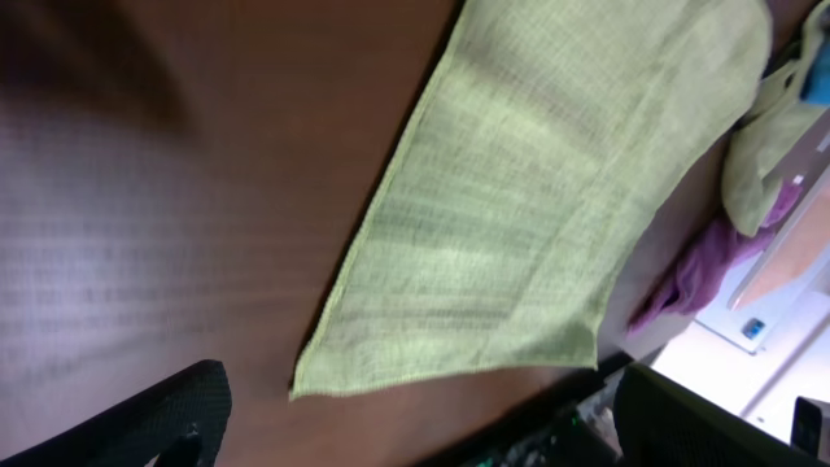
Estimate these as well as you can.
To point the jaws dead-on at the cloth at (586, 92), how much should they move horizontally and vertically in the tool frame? It's 91 millimeters to the right and 41 millimeters up in the gripper's frame.
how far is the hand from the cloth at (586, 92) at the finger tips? 193 millimeters from the fingertips.
